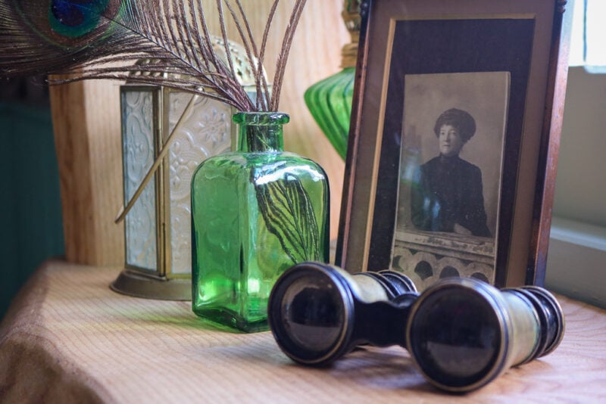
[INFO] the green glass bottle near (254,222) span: 111 mm.
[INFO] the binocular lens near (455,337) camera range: 473 mm.
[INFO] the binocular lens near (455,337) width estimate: 41 mm.
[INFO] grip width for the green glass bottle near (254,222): 71 mm.
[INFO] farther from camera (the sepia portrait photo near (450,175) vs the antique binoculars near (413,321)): The sepia portrait photo.
